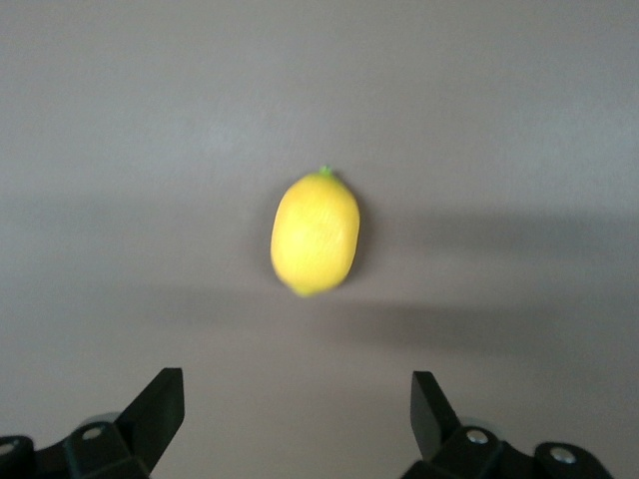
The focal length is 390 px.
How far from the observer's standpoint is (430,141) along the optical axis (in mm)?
294

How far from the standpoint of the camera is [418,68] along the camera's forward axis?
286 mm

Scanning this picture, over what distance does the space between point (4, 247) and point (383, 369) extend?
35.9 centimetres

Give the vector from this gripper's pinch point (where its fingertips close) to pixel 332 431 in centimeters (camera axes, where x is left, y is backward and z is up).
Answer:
(-1.9, -17.7, -10.4)

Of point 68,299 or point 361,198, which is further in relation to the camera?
point 68,299

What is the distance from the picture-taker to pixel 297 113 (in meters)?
0.30

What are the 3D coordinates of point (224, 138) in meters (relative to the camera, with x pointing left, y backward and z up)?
(0.079, -0.312, 0.085)

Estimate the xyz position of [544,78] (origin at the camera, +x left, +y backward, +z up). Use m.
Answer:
(-0.161, -0.277, 0.120)

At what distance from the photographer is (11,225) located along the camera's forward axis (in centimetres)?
34.6

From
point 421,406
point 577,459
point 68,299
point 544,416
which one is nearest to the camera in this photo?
point 577,459

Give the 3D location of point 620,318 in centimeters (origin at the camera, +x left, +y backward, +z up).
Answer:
(-23.1, -29.8, -5.8)

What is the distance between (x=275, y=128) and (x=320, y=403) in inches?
9.32

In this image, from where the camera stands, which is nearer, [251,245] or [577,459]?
[577,459]

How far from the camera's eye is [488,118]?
28.6 centimetres

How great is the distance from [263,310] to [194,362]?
0.08 meters

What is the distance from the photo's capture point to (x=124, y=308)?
346mm

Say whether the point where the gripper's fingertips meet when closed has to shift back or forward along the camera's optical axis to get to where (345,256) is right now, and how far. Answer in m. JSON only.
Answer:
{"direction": "forward", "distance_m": 0.110}

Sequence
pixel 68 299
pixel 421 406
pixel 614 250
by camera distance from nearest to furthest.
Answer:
pixel 421 406
pixel 614 250
pixel 68 299

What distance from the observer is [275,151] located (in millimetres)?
309

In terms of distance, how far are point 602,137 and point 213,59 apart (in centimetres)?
29.9

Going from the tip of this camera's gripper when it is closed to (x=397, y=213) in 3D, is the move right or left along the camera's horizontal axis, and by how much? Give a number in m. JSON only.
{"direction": "right", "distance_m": 0.070}

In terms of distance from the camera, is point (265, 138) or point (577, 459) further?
point (265, 138)

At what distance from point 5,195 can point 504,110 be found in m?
0.42

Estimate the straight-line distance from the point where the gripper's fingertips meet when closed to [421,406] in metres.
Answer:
0.06

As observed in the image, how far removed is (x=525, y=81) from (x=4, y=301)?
485 millimetres

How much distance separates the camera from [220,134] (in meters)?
0.31

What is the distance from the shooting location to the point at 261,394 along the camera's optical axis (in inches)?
13.54
